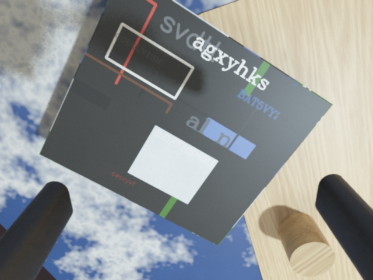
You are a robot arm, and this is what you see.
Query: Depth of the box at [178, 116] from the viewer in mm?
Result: Roughly 208mm
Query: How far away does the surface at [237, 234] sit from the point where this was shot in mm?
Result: Roughly 278mm
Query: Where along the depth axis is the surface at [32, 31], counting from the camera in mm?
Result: Roughly 216mm
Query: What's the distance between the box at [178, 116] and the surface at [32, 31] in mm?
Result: Roughly 127mm
